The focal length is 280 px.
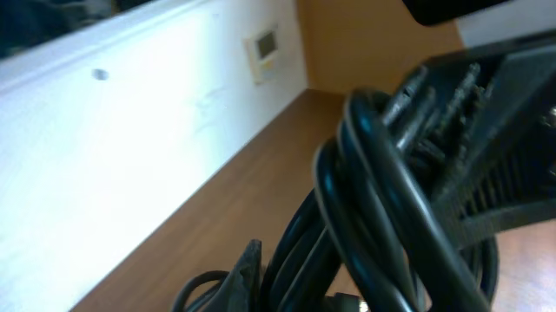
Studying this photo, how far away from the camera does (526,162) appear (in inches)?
3.90

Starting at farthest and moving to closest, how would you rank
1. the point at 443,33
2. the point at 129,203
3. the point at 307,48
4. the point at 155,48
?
the point at 307,48, the point at 443,33, the point at 129,203, the point at 155,48

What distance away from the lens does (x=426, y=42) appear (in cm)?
68.4

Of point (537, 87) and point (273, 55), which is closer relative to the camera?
point (537, 87)

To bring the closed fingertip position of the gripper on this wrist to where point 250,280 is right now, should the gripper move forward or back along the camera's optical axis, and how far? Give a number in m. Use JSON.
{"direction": "back", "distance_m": 0.027}

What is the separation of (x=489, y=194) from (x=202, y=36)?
61.4 centimetres

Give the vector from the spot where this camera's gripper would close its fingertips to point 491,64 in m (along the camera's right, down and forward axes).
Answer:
(0.082, -0.069, 0.011)

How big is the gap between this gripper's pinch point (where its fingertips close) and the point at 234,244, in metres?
0.49

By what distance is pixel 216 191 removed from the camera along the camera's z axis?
0.68m

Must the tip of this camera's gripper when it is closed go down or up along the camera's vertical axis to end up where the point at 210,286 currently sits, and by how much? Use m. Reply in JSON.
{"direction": "down", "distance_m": 0.196}

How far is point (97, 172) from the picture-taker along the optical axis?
0.49 m

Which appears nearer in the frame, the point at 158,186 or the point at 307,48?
the point at 158,186

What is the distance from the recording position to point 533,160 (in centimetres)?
9.9

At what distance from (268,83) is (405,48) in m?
0.37

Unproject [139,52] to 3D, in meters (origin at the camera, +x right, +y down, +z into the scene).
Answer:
(-0.249, -0.187, 0.501)

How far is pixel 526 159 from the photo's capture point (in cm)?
9.9

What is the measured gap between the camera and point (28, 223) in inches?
16.90

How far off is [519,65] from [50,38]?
22.65 inches

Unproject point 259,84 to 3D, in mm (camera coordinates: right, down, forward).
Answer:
(-53, -199, 776)

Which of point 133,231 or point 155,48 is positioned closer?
point 155,48

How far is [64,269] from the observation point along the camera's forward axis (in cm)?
48.9

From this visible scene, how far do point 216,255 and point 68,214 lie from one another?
10.37 inches

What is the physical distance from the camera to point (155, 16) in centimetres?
52.2

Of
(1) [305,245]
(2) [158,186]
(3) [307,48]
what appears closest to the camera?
(1) [305,245]

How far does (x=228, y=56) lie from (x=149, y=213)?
398 millimetres

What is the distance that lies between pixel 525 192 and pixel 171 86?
579 mm

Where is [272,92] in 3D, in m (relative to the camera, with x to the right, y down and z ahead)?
(-0.018, -0.190, 0.831)
